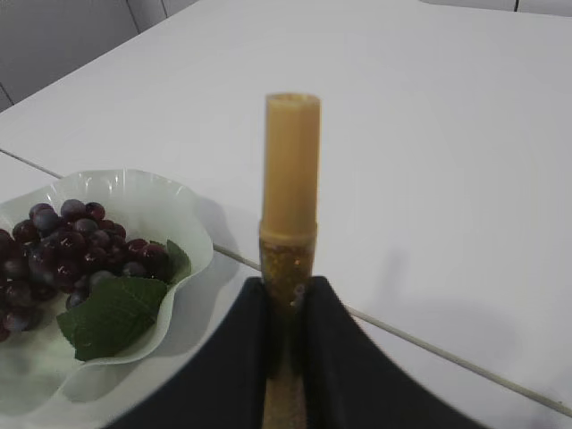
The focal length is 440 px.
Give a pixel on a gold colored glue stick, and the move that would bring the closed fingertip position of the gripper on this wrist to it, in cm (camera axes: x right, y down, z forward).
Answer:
[290,179], offset (0.2, -3.0, -2.5)

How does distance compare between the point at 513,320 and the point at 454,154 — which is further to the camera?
the point at 454,154

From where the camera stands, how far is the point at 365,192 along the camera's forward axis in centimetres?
41.8

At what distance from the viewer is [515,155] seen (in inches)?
16.72

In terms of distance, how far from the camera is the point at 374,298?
331 millimetres

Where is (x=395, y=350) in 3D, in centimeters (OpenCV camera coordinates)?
(7.3, 10.4, 29.9)

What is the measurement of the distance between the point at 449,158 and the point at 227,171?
228mm

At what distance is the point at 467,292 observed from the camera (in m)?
0.323

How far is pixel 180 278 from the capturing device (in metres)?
0.341

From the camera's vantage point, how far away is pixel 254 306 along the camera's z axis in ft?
0.325

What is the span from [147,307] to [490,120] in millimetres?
389

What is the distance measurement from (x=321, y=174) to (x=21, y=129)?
43.8cm

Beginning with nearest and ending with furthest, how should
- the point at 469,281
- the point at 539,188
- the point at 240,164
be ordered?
1. the point at 469,281
2. the point at 539,188
3. the point at 240,164

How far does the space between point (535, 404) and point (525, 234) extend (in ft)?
0.455

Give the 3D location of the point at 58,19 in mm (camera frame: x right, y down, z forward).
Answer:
(-530, -413, 1020)

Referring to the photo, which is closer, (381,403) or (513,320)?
(381,403)

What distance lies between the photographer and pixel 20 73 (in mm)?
985

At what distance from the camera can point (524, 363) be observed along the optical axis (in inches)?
11.03
